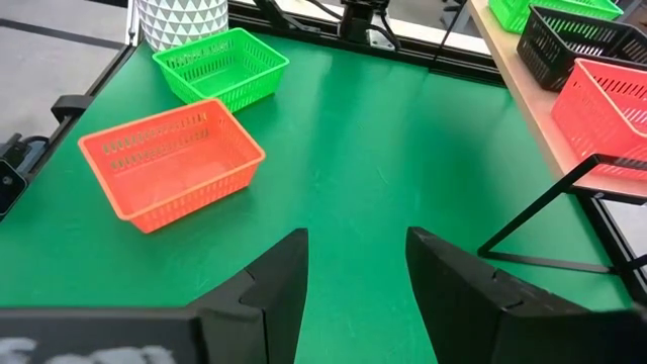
The depth at the black basket at (617, 40) is 42 centimeters.
The real-world width of the green basket at (225, 66) is close to 16 centimeters.
The depth at the green basket at (225, 66) is 51 centimeters.
